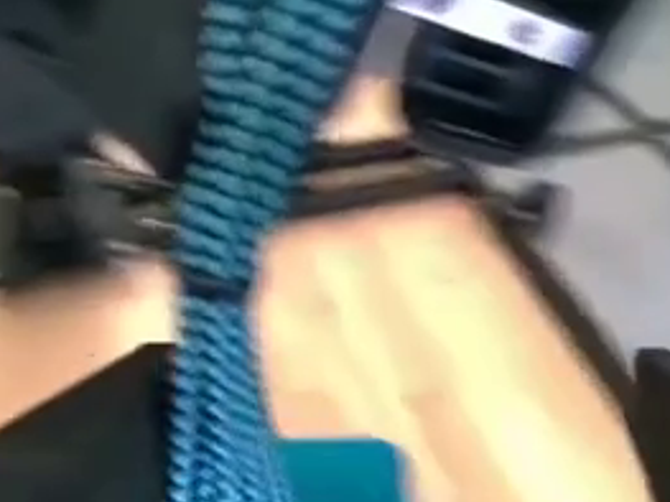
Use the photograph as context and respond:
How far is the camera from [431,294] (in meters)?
0.665

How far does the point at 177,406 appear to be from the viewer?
9.9 centimetres

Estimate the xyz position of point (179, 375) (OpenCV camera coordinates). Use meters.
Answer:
(-0.018, 0.015, 0.098)

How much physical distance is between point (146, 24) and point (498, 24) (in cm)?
9.4

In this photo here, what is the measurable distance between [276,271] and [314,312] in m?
0.053

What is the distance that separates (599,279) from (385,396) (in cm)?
144.2

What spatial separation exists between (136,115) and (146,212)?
60.9 cm

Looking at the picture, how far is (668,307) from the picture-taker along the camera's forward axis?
186.5cm

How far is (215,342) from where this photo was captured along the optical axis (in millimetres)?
96

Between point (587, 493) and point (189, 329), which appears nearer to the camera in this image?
point (189, 329)

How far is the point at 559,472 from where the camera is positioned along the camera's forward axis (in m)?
0.555

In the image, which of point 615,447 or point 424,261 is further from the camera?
point 424,261

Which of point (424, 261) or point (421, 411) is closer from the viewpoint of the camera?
point (421, 411)

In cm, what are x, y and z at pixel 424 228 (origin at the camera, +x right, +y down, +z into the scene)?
(7.8, -2.0, 72.0)

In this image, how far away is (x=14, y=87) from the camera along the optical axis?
52.3cm

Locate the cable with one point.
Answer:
(250, 245)

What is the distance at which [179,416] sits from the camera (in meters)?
0.100

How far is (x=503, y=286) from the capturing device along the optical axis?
678 mm
